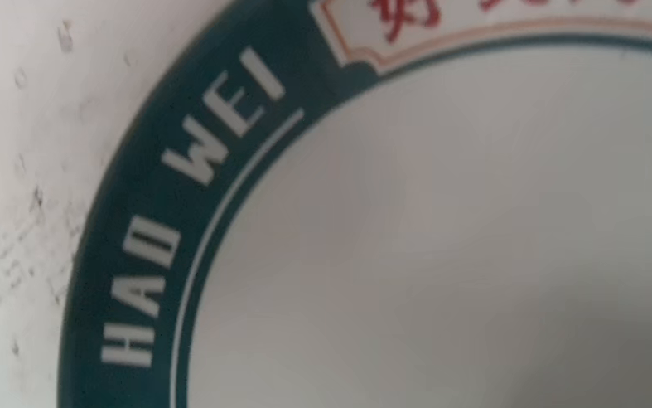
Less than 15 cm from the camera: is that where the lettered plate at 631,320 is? Yes.
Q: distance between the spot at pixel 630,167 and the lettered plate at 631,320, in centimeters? About 2.5 cm.
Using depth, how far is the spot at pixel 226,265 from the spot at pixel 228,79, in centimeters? About 3.9 cm.
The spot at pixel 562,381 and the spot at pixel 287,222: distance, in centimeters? About 5.6 cm.
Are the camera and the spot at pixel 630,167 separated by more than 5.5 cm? Yes.
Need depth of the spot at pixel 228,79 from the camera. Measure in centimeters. About 10.9 cm.
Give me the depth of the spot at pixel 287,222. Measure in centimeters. About 12.1 cm.
